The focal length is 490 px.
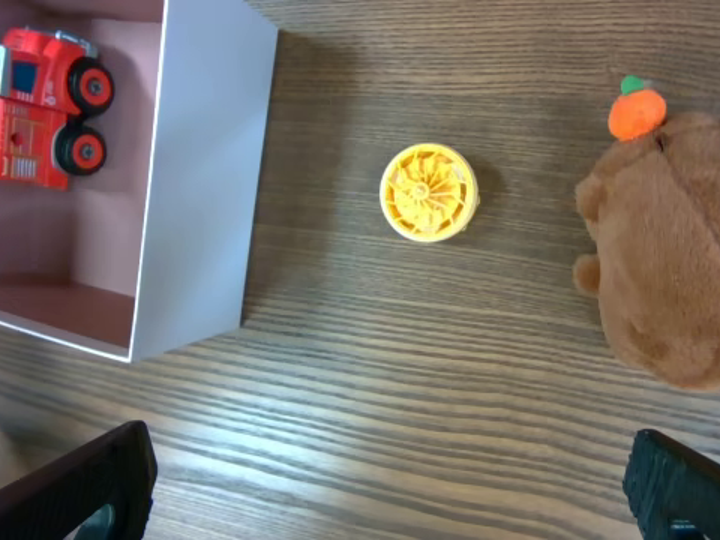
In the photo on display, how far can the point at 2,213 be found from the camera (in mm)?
346

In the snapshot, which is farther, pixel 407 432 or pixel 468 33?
pixel 407 432

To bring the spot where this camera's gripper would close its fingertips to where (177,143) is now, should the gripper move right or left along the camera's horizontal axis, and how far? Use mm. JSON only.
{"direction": "left", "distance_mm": 93}

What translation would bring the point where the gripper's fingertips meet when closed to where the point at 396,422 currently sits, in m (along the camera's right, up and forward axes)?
(0.015, -0.057, 0.199)

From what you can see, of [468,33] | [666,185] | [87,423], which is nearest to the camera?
[666,185]

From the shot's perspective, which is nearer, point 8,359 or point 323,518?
point 323,518

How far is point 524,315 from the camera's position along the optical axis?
0.262 metres

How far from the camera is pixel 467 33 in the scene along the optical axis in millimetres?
261

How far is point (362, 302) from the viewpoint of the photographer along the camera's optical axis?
0.968 ft

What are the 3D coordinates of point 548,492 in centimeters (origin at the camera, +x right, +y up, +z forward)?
(10.6, -12.5, 26.4)

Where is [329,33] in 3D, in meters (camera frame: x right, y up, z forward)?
(-0.018, 0.140, 0.289)

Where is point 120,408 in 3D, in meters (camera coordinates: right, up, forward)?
(-0.173, -0.101, 0.368)

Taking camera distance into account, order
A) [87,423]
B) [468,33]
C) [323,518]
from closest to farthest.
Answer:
1. [468,33]
2. [323,518]
3. [87,423]

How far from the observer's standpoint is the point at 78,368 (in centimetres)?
37.8

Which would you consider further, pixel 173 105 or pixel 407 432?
pixel 407 432

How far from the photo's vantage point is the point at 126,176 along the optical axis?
34.8 cm

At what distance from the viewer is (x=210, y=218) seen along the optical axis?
27.4 cm

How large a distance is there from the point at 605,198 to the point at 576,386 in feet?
0.362

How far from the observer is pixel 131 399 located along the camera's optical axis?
0.363m

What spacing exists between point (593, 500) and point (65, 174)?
383 mm

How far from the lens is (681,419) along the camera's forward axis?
0.780ft

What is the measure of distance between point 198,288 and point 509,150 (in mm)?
186

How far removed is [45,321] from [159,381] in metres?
0.104

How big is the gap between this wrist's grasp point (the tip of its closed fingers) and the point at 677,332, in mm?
124

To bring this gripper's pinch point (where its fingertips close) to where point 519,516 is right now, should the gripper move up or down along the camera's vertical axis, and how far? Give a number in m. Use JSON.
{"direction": "down", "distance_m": 0.107}

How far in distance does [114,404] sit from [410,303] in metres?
0.238

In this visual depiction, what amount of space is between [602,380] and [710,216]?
11.9 cm
